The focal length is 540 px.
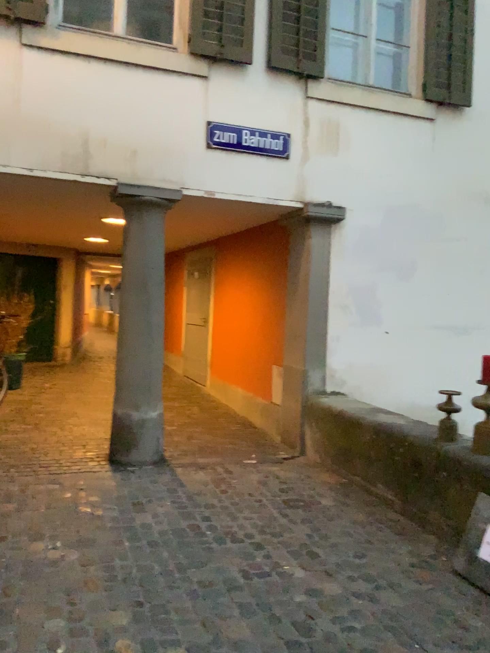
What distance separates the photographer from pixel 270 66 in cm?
467

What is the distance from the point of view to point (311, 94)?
481cm

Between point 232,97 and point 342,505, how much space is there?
11.0 ft

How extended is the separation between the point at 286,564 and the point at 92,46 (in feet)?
12.8

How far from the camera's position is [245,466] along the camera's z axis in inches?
175

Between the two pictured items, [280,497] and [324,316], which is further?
[324,316]

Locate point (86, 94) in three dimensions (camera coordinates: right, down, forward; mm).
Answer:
(-1198, -1716, 4125)

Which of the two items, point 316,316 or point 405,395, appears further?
point 316,316

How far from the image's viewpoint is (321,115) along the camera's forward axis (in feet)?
16.0

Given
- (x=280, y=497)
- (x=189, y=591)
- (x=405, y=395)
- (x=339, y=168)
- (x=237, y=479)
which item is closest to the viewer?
(x=189, y=591)

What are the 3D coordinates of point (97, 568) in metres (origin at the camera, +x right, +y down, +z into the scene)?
(-0.73, 1.24, 2.68)

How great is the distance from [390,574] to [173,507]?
141 cm

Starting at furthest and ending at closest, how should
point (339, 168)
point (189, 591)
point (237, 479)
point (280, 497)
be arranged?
point (339, 168) → point (237, 479) → point (280, 497) → point (189, 591)

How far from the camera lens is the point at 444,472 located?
3.30 metres

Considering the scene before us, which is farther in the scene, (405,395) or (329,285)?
(329,285)

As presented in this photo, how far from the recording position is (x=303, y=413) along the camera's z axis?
15.6 feet

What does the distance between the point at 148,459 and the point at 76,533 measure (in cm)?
134

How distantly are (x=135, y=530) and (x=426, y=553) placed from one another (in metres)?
1.68

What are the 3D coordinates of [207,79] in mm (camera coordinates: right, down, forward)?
(-307, -1980, 4457)

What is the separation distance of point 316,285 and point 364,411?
1247mm

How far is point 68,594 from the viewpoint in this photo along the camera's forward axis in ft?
8.00

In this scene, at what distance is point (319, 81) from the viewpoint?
4789 millimetres

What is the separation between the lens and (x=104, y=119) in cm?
417
